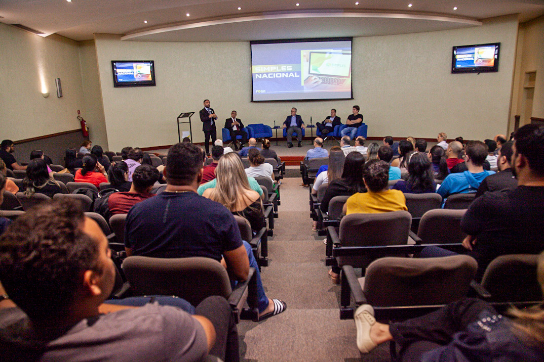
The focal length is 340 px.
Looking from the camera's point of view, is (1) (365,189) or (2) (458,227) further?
(1) (365,189)

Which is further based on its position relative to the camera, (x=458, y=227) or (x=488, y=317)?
(x=458, y=227)

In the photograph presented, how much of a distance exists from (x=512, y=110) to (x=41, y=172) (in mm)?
12010

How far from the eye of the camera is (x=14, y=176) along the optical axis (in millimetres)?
5520

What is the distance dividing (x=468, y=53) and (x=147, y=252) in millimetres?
11187

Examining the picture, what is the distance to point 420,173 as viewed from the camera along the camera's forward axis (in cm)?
306

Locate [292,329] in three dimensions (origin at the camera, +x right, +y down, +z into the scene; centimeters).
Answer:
(13, 95, 219)

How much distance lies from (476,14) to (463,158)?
21.5 ft

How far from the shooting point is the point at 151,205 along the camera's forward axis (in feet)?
5.48

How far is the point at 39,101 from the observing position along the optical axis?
891 cm

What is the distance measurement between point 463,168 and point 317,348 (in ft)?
9.30

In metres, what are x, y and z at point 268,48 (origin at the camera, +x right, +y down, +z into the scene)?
(-0.11, -4.27, 11.05)

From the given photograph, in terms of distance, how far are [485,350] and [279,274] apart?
2.17 meters

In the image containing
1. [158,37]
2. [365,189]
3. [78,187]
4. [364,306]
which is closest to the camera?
[364,306]

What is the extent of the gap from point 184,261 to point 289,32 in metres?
9.83

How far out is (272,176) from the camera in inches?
192

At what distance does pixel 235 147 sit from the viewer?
422 inches

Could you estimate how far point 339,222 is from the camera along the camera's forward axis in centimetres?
280

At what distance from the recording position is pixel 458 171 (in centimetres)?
386

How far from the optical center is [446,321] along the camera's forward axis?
1231 millimetres

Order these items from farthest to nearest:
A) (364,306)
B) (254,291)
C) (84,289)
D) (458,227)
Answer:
(458,227) → (254,291) → (364,306) → (84,289)

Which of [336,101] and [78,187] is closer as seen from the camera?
[78,187]

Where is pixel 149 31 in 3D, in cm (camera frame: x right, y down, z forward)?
(-344, -423, 965)
